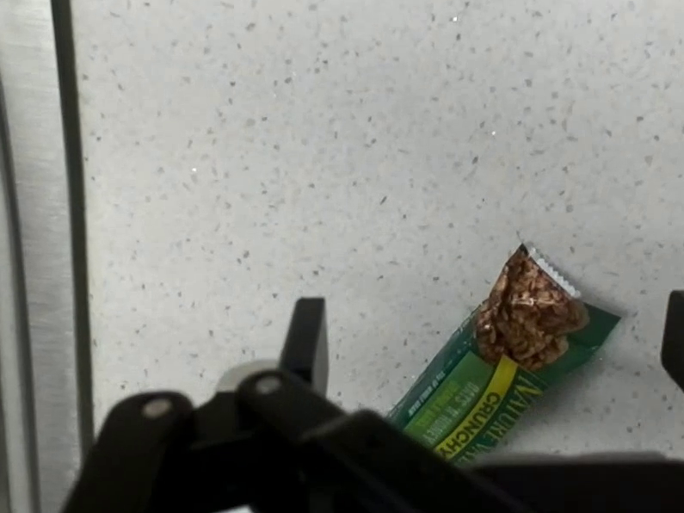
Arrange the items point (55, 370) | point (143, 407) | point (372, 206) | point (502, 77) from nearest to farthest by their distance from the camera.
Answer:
point (143, 407)
point (502, 77)
point (372, 206)
point (55, 370)

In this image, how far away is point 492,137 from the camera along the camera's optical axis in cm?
24.0

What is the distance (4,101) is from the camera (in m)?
0.274

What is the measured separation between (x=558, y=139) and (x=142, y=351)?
8.09 inches

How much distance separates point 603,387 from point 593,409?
11 mm

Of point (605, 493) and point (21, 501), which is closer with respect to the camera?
point (605, 493)

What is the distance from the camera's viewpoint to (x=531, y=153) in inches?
9.40

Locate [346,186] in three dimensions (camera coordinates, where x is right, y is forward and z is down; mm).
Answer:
(2, 257, -29)

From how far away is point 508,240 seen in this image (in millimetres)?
249

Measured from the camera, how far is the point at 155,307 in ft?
0.949

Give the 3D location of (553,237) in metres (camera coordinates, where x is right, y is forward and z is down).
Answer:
(0.084, 0.246, -0.007)

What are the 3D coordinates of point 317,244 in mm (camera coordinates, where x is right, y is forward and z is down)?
(-10, 266, -5)

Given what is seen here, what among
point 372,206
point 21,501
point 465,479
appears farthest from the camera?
point 21,501

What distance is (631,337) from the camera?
0.250 meters

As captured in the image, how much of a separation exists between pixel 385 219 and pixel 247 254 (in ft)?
0.205

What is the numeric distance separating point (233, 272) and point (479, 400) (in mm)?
117

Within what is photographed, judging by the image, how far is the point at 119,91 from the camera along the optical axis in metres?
0.265

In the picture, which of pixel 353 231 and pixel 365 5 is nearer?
pixel 365 5

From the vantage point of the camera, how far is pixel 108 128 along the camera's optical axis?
271 millimetres

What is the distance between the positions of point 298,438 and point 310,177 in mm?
172

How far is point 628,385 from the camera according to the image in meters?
0.255

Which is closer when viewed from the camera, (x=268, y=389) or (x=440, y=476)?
(x=440, y=476)
